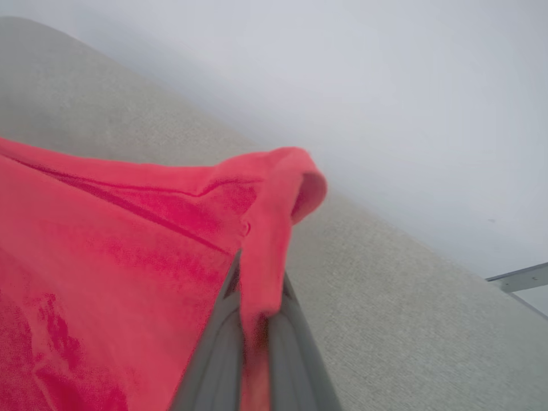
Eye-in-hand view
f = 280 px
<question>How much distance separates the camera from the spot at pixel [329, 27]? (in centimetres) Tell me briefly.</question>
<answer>The spot at pixel [329, 27] is at a depth of 33.1 centimetres.</answer>
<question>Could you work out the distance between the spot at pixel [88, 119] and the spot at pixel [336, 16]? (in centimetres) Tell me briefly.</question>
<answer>distance from the spot at pixel [88, 119] to the spot at pixel [336, 16] is roughly 33.2 centimetres</answer>
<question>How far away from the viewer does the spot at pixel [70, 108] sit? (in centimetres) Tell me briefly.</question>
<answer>The camera is separated from the spot at pixel [70, 108] by 35.9 centimetres.</answer>
